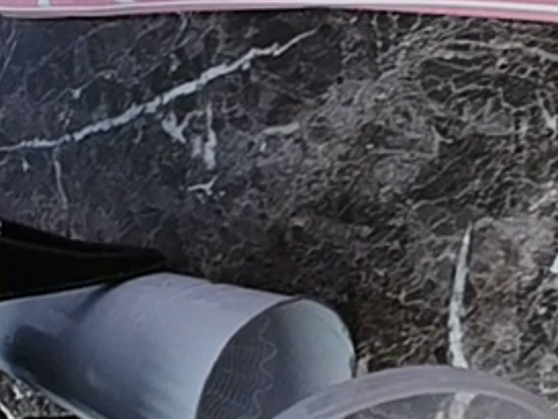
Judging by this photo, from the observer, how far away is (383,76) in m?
0.229

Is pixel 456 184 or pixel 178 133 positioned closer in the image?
pixel 456 184

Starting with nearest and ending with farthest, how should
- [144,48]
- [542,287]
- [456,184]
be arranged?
[542,287], [456,184], [144,48]

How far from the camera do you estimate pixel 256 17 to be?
0.274 meters

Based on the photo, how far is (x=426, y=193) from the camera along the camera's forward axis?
21.5 cm

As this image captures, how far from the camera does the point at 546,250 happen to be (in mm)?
185

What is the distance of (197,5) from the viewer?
11.28 inches

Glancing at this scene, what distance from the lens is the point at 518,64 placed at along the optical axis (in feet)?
0.638

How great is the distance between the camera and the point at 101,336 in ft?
0.731

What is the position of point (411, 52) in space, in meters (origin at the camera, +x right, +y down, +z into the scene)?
(0.044, -0.051, 0.222)

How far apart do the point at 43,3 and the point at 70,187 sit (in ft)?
0.375

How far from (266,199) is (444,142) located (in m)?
0.078

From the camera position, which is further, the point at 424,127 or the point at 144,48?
the point at 144,48

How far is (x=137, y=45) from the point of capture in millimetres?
334

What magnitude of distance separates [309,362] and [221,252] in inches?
2.79

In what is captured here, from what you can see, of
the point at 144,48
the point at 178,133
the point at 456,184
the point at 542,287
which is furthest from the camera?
the point at 144,48

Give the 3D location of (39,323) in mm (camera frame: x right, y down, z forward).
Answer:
(-87, 42, 245)

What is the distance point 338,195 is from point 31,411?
0.831 ft

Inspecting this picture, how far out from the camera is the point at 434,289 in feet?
0.688

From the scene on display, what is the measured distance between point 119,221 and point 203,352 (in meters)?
0.153

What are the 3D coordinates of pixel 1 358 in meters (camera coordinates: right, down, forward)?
(-0.112, 0.061, 0.265)

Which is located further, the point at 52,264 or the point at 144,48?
the point at 144,48

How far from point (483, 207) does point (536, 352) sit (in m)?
0.045
